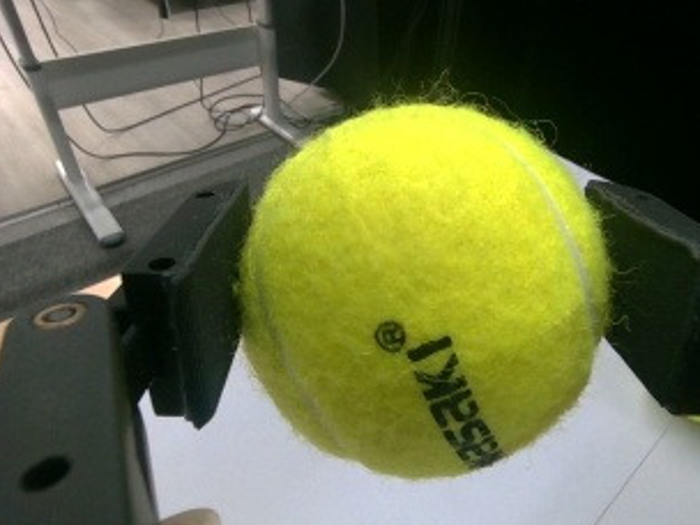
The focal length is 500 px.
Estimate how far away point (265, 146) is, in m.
1.946
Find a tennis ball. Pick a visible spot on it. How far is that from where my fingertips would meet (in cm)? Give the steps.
Where the fingertips would meet: pixel (405, 236), depth ≈ 10.8 cm
Tennis ball: pixel (422, 275), depth ≈ 7.6 cm
Ahead = object depth - fingertip depth = 7.6 - 10.8 = -3.2 cm
Right of the fingertips ≈ 0.1 cm
Down from the fingertips ≈ 0.7 cm
Total distance = √(ahead² + right² + down²) = √((-3.2)² + 0.1² + 0.7²) = 3.3 cm
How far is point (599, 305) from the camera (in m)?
0.088
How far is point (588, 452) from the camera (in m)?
0.326
